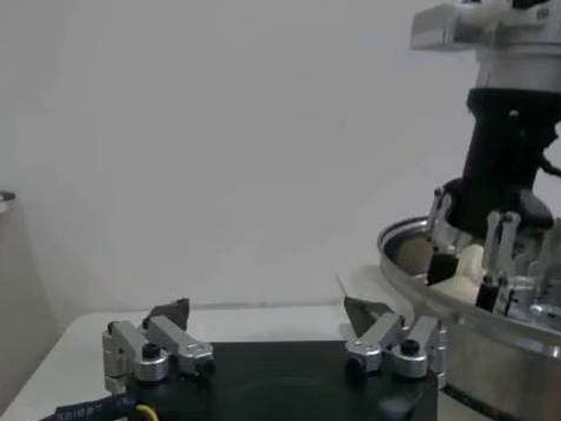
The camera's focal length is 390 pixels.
**Question:** Estimate, in the real 3D scene, the distance from the point at (520, 305) to the point at (440, 252). Report lengths in mm. Tell me briefly.
**Answer:** Roughly 133 mm in a straight line.

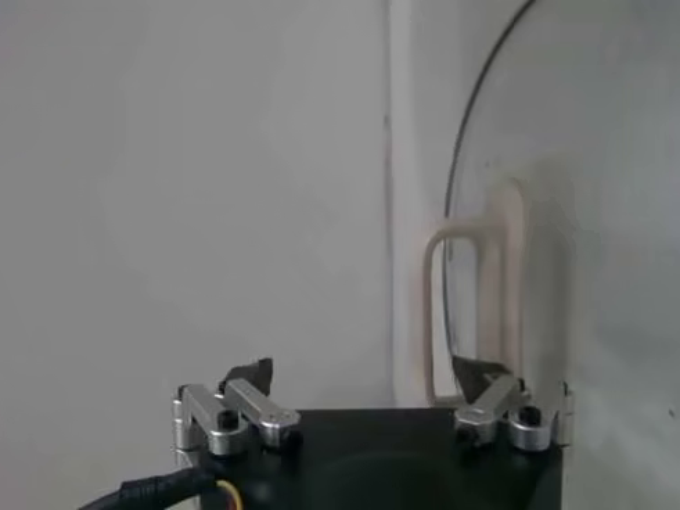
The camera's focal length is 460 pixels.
**Question:** Estimate, in the real 3D scene, the distance from the point at (168, 179) to the point at (79, 117). Report lengths in mm. Tell me briefly.
**Answer:** Roughly 109 mm in a straight line.

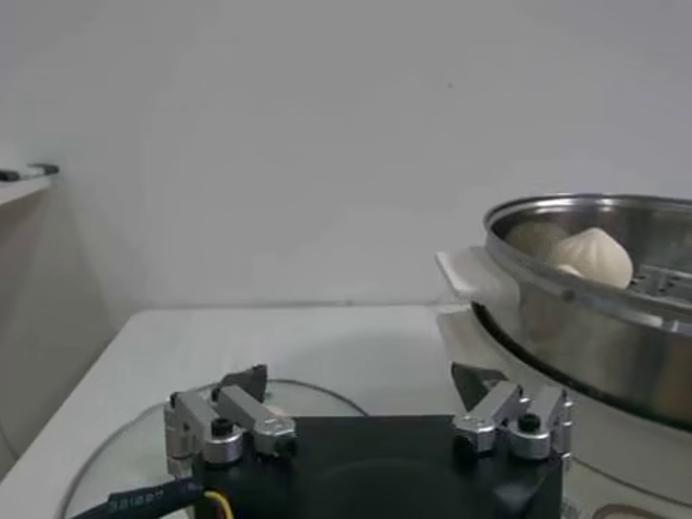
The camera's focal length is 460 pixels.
**Question:** Estimate, in the real 3D scene, the distance from the point at (446, 200) to the point at (451, 202). Report lengths in mm. Tell me briefly.
**Answer:** Roughly 9 mm in a straight line.

